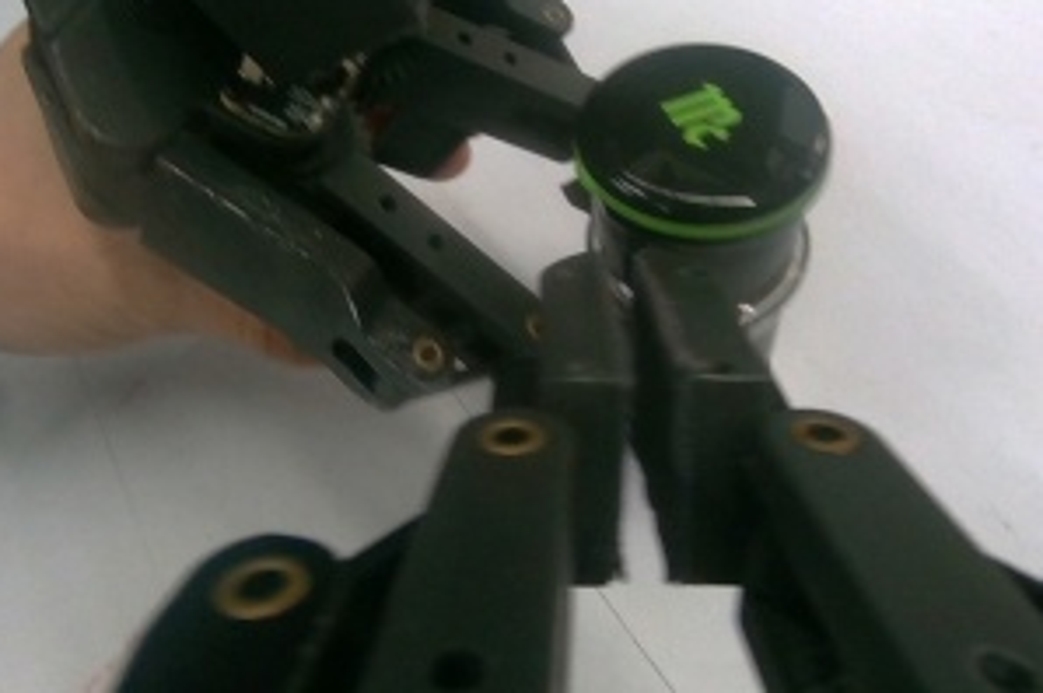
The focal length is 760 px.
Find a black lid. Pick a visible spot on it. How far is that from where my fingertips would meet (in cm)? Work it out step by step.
Where the fingertips would meet: at (612, 316), depth ≈ 11.2 cm
Black lid: at (705, 134), depth ≈ 11.8 cm
Forward = object depth - fingertip depth = 11.8 - 11.2 = 0.6 cm
Right of the fingertips ≈ 1.5 cm
Down from the fingertips ≈ -2.8 cm
Distance = √(forward² + right² + down²) = √(0.6² + 1.5² + (-2.8)²) = 3.2 cm
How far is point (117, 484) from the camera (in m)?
0.22
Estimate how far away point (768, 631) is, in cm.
6.9
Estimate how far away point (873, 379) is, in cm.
20.6
